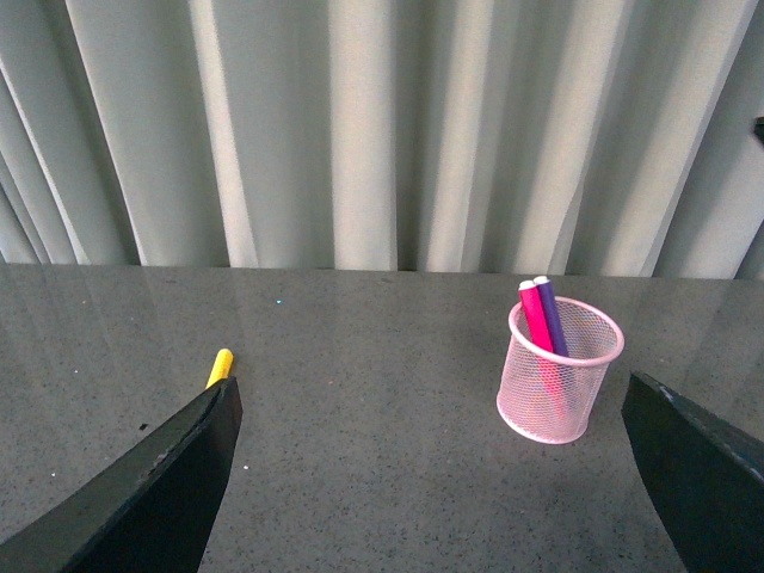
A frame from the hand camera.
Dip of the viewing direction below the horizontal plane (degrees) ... 30
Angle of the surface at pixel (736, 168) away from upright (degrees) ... 9
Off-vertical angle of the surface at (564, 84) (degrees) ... 3
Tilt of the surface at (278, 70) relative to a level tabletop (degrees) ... 86
